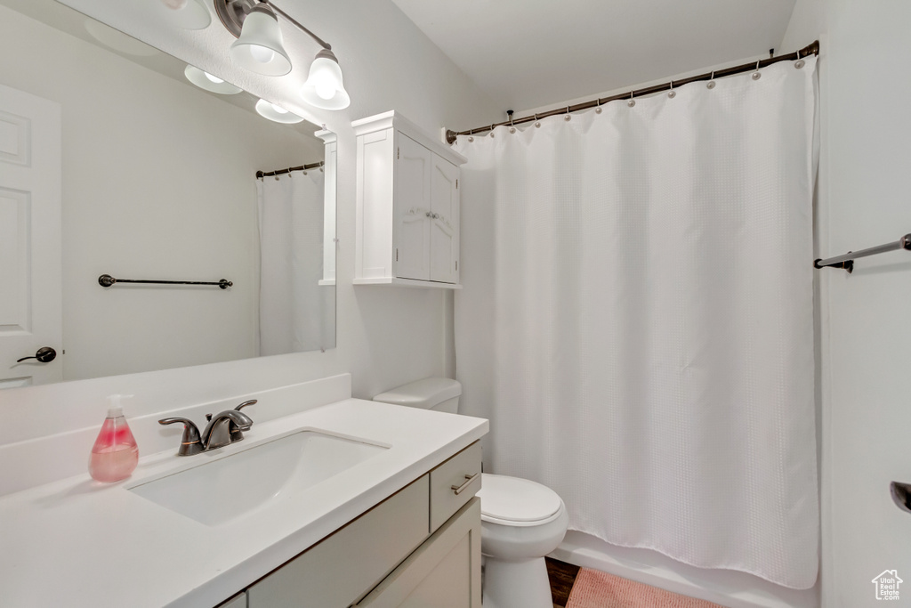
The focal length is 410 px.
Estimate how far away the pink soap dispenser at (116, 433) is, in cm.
76.2
